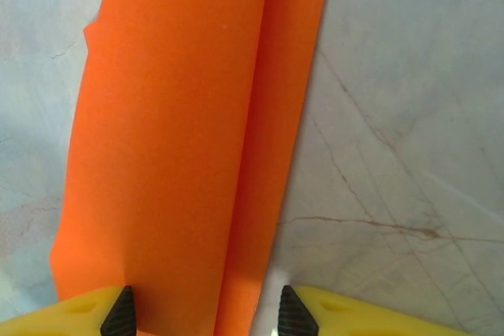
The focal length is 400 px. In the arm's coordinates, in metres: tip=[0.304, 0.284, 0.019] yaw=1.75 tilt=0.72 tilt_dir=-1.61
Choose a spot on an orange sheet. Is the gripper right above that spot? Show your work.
Orange sheet: pixel (201, 39)
Spot straight below the gripper: (208, 304)
Offset right in the picture ≈ 0.001 m
Offset up in the picture ≈ 0.059 m
Picture right, in the arm's axes = (cos(yaw), sin(yaw)) = (cos(1.75), sin(1.75)) = (-0.178, 0.984)
Picture up, in the arm's axes = (-sin(yaw), cos(yaw)) = (-0.984, -0.178)
Move = offset right * picture right + offset up * picture up = 0.001 * (-0.178, 0.984) + 0.059 * (-0.984, -0.178) = (-0.058, -0.010) m
Goal = tip + move = (0.304, 0.284) + (-0.058, -0.010) = (0.246, 0.274) m
Distance to move = sqrt((-0.058)^2 + (-0.010)^2) = 0.059 m
Lined up (within 0.02 m)? 0.059 >= 0.02, so no
